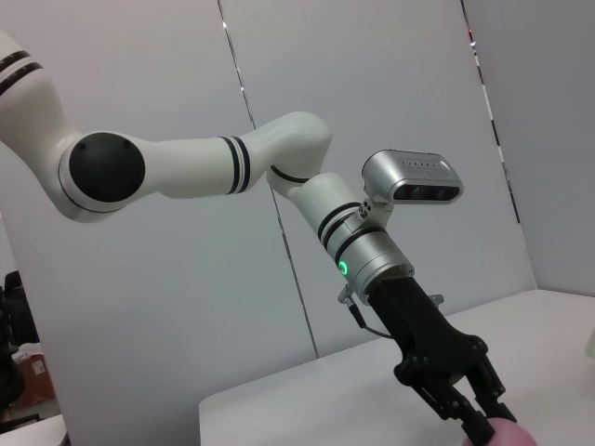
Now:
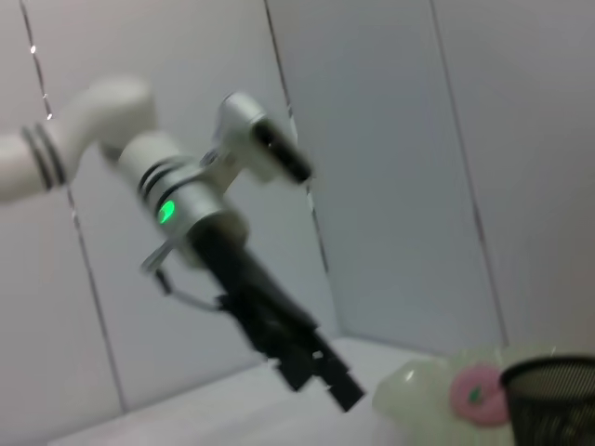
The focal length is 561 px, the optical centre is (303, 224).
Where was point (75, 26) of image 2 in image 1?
out of view
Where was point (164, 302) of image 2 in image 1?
hidden
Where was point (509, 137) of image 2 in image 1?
out of view
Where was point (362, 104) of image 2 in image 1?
[559, 23]
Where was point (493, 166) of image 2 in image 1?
out of view
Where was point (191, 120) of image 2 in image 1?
[367, 67]
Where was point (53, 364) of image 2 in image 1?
[255, 307]
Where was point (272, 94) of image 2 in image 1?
[452, 29]
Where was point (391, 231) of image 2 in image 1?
out of view
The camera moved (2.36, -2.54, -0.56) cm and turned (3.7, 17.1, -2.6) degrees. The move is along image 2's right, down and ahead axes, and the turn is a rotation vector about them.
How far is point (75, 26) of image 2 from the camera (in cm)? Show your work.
Same point in image 1: out of view, so can't triangulate
Depth by eye: about 86.4 cm
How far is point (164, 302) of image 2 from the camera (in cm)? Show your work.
Same point in image 1: hidden, so can't triangulate
Depth by eye: about 91.3 cm
